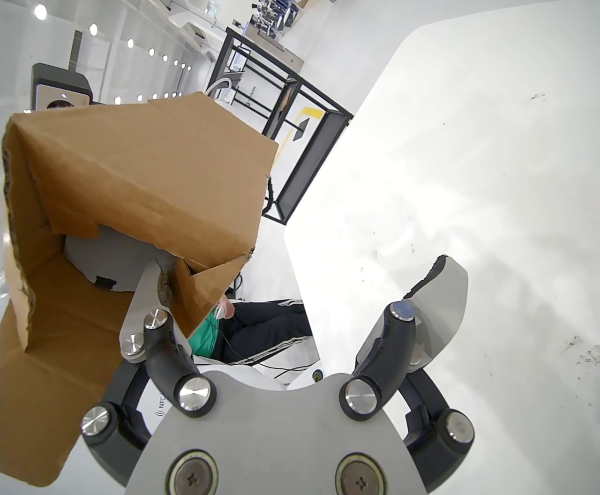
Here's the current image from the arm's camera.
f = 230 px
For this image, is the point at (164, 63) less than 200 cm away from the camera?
nope
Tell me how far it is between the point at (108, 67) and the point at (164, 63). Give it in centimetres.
137.6 cm
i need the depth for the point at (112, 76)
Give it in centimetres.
425.3 cm
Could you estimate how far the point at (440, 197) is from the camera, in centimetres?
28.8 cm
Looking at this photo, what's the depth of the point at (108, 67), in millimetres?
4096 mm
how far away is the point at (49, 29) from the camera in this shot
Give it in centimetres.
286.7 cm
